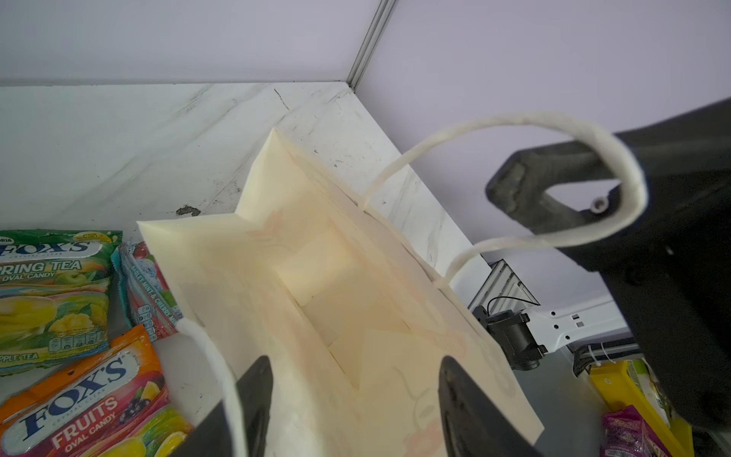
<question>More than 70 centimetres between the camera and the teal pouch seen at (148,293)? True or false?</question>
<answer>false</answer>
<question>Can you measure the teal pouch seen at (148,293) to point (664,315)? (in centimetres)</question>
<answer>42.9 centimetres</answer>
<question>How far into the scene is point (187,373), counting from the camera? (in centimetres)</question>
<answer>31.7 centimetres</answer>
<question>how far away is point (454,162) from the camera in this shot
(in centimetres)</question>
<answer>75.9 centimetres</answer>
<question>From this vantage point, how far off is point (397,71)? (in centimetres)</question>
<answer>78.5 centimetres</answer>
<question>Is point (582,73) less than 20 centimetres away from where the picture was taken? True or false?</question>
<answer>false</answer>
